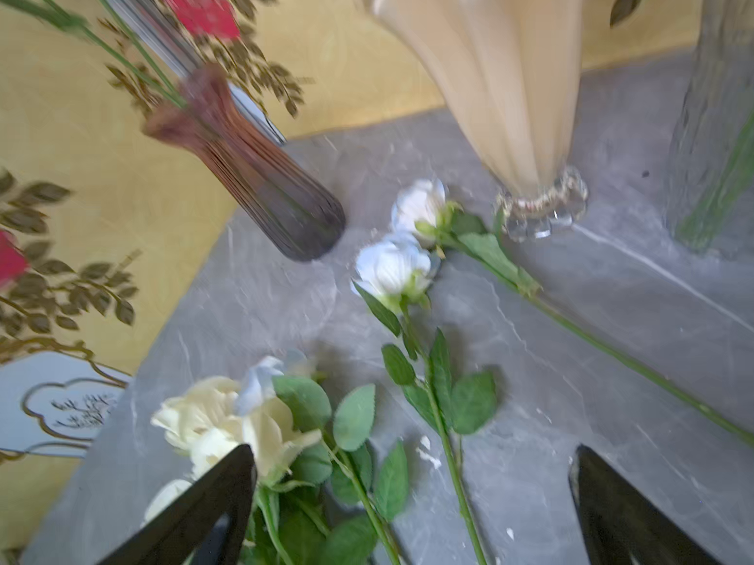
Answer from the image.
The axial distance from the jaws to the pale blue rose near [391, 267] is 21 centimetres.
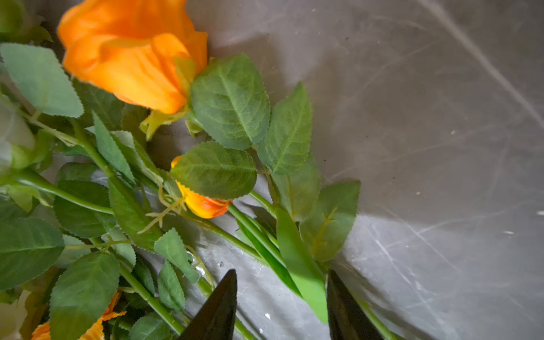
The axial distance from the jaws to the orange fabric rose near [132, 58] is 3 centimetres.
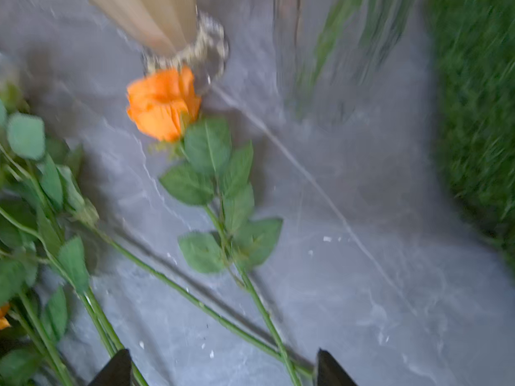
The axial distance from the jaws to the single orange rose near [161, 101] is 19 centimetres.
